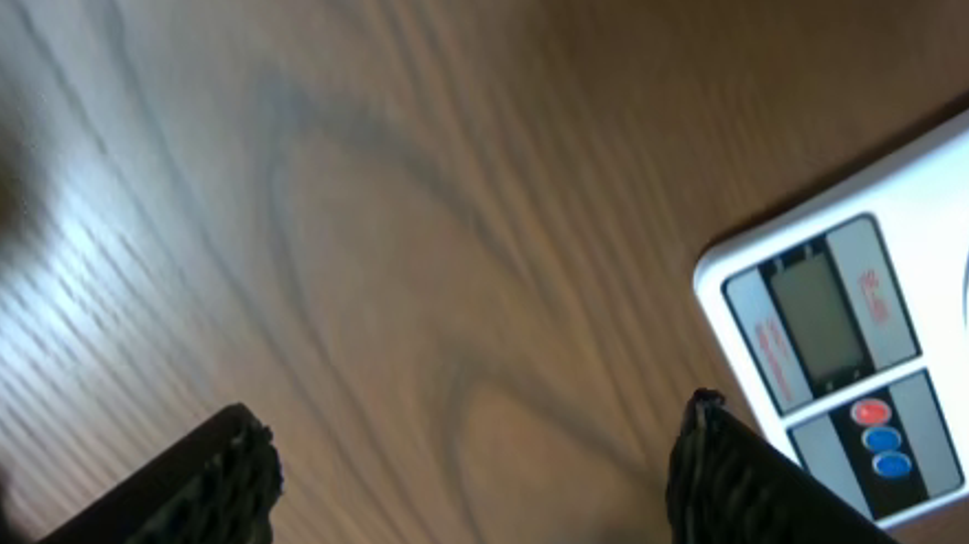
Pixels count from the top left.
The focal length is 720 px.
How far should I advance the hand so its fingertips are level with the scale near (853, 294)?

About 136 mm.

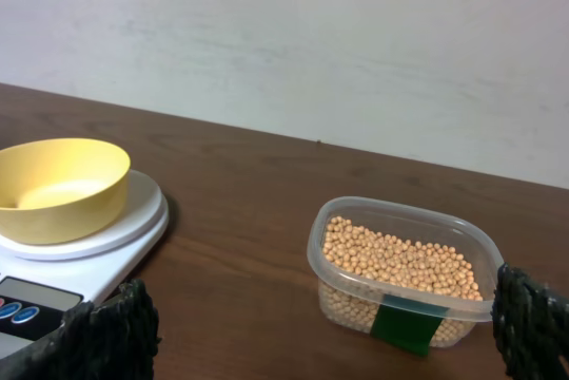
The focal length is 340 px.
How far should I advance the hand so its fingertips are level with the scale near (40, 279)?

About 138 mm.

